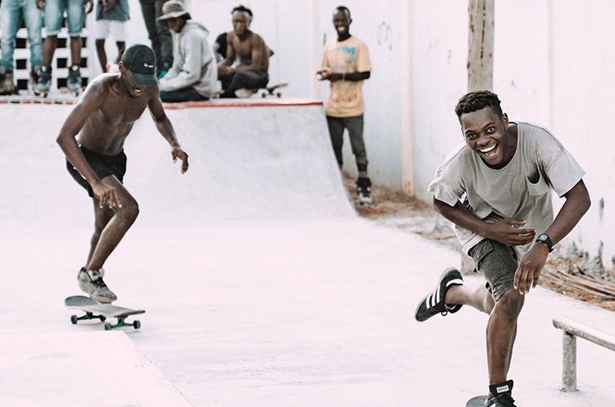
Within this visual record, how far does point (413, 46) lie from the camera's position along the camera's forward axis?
25.5 meters

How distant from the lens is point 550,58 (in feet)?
60.7

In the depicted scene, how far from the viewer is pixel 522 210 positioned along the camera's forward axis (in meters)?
9.57

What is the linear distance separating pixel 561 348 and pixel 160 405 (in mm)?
3706

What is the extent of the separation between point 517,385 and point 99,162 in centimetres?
405

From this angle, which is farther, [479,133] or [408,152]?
[408,152]

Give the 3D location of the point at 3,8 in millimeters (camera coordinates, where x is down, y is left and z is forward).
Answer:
(-2371, 3690, 28221)

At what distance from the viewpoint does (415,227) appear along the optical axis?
22164 mm

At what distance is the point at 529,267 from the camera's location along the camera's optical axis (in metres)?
8.72

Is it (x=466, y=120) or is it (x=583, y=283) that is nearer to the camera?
(x=466, y=120)

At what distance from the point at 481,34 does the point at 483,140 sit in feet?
26.8

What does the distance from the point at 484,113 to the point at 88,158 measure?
5.60 m

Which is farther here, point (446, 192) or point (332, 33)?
point (332, 33)

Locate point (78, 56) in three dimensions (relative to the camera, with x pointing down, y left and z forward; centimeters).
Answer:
(-179, 278, 2826)

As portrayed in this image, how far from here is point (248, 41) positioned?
2726 centimetres

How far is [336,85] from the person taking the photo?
24.5 metres

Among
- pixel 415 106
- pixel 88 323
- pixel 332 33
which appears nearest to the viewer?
pixel 88 323

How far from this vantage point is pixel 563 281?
654 inches

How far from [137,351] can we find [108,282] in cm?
568

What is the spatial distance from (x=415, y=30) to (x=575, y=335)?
15.1 m

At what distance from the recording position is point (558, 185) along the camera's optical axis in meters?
9.02

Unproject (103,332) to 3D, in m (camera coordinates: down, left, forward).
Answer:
(0.67, 1.07, 12.14)

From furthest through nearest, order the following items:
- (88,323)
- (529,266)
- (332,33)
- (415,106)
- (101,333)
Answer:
(332,33) > (415,106) > (88,323) > (101,333) > (529,266)
